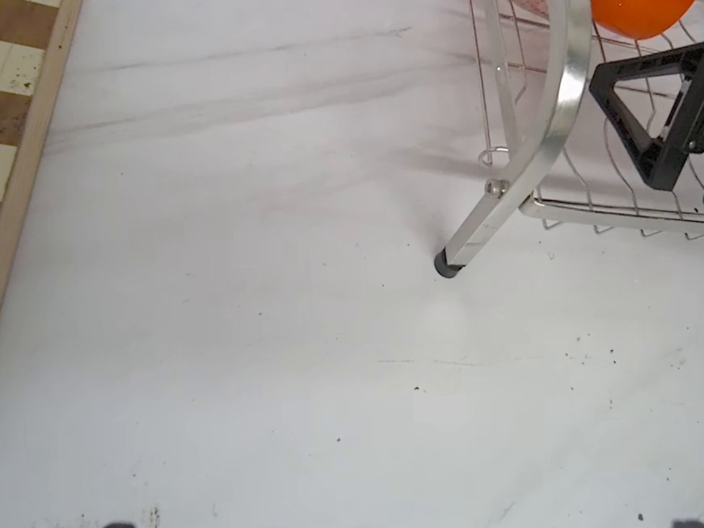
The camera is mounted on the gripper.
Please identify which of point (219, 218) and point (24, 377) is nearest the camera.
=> point (24, 377)
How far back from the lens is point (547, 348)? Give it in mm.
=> 316 mm
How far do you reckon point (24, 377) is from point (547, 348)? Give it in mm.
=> 264 mm
